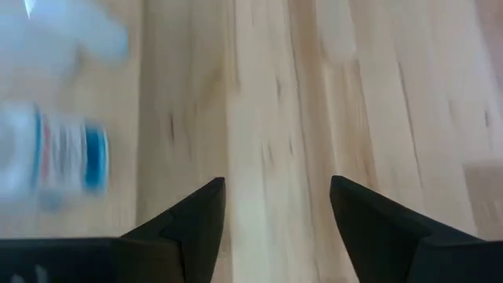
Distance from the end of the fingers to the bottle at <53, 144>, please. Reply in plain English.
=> roughly 14.2 cm
